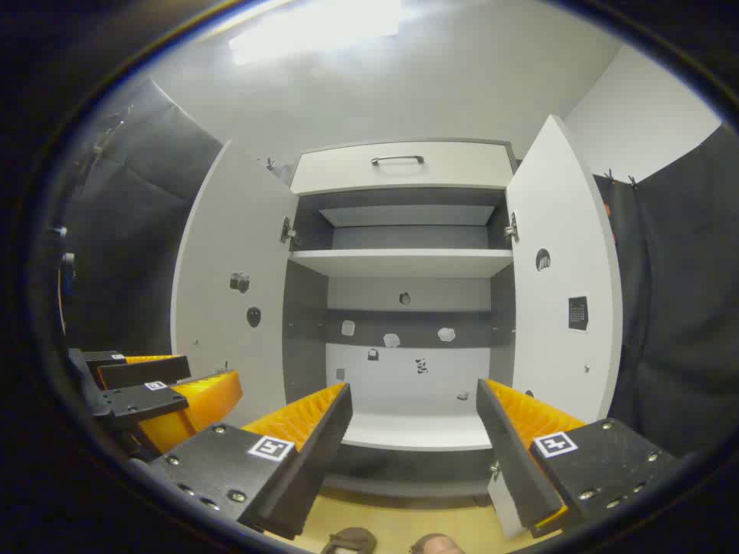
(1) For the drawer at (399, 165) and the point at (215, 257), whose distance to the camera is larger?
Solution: drawer at (399, 165)
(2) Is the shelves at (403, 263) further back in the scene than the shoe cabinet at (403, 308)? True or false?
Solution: false
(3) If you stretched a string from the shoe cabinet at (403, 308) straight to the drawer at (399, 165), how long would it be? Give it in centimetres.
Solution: 43.9
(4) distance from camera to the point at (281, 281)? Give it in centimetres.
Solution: 50.8
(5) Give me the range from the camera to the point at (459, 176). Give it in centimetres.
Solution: 46.5
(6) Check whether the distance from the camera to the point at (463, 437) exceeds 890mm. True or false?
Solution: false
